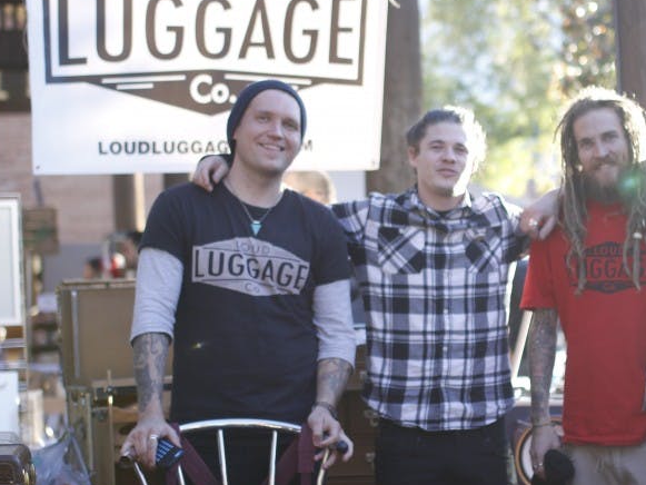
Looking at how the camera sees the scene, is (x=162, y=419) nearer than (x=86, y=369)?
Yes

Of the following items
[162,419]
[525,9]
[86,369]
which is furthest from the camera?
[525,9]

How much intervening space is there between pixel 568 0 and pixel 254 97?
43.1 ft

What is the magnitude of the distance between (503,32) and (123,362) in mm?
33569

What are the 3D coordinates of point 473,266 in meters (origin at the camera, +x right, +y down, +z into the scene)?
(0.50, 0.08, 4.39)

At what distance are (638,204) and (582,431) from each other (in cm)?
76

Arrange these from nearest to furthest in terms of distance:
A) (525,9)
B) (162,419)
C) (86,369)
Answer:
(162,419)
(86,369)
(525,9)

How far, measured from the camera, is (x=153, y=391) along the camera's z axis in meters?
4.01

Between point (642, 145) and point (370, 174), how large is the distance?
3.54 meters

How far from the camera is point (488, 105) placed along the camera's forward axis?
118 feet

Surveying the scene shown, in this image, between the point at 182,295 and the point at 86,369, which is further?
the point at 86,369

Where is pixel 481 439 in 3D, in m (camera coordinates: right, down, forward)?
(0.52, 0.64, 4.27)

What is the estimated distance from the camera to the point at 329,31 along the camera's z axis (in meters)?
5.91

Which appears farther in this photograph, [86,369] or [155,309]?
[86,369]

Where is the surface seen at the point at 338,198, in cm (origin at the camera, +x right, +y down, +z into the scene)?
(12, -34, 1010)

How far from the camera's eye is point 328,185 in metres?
6.95

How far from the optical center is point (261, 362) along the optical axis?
407cm

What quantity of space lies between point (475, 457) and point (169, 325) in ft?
3.53

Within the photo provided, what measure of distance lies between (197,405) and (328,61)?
2.29 metres

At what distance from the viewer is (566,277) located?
172 inches

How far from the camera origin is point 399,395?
4297 mm

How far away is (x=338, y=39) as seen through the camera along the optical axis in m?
5.92

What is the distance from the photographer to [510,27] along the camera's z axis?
37.2 m
